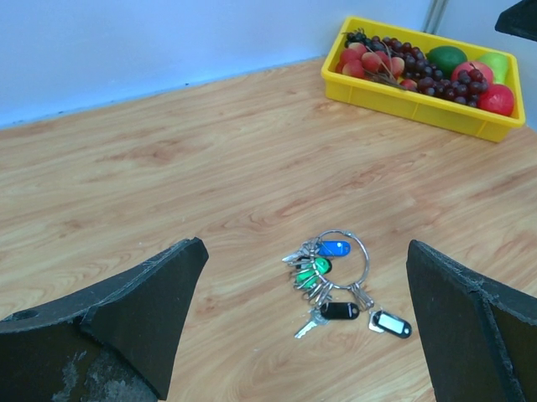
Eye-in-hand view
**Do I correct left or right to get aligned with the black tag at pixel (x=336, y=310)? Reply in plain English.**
I'm going with right.

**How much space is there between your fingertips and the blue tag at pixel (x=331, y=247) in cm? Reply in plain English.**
The fingertips are 35.2 cm from the blue tag at pixel (x=331, y=247).

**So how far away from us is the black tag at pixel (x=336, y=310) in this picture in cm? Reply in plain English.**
Somewhere near 44.6 cm.

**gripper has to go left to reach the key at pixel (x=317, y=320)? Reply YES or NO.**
NO.

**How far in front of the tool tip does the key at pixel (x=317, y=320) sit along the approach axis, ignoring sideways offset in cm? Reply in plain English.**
Looks like 8.7 cm.

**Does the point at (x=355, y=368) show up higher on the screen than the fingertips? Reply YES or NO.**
NO.

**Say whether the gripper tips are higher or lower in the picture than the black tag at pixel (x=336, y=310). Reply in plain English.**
The gripper tips are higher in the picture.

